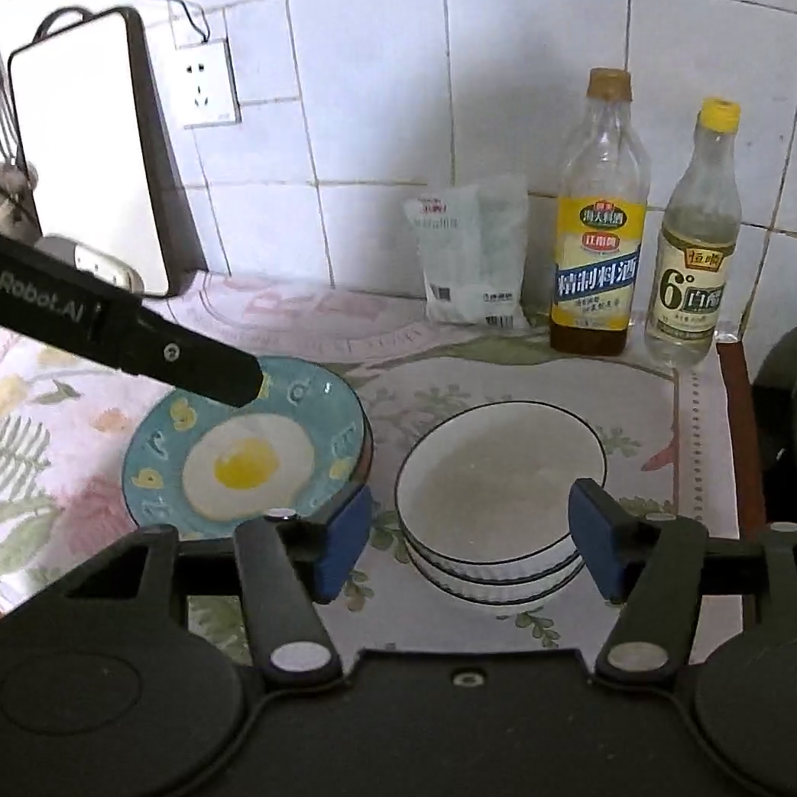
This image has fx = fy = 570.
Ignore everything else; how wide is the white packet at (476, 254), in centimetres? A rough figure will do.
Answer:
11 cm
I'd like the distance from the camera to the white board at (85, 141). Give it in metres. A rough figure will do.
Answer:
0.55 m
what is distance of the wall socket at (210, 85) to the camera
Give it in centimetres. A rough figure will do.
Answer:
51 cm
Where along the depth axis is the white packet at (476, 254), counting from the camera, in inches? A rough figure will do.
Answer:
21 in
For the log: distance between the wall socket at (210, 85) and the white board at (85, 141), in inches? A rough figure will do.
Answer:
8 in
